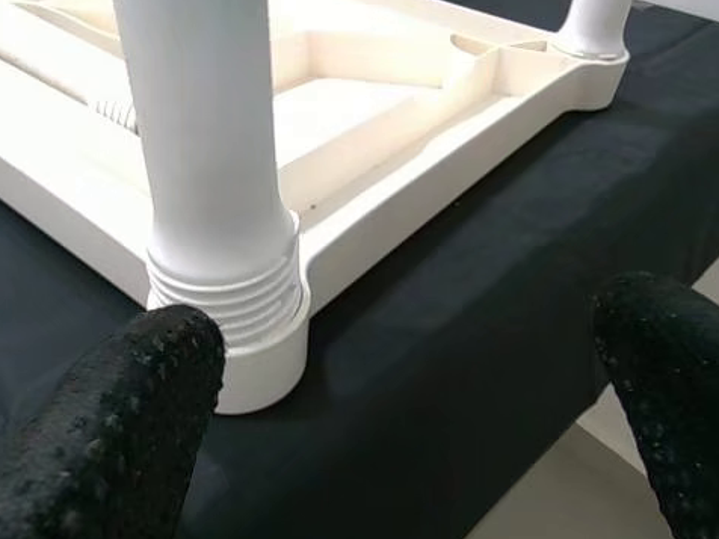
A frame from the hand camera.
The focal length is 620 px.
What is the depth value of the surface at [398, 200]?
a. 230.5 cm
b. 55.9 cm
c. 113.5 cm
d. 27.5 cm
d
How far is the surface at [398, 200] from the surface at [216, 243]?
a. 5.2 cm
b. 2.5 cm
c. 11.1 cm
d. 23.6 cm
c
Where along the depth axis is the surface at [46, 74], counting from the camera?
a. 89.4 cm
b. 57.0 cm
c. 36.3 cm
c
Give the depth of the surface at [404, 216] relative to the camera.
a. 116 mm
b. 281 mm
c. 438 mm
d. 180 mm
b
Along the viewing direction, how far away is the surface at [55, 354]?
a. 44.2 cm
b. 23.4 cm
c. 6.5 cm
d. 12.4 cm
b
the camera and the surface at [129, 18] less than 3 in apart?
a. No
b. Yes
a
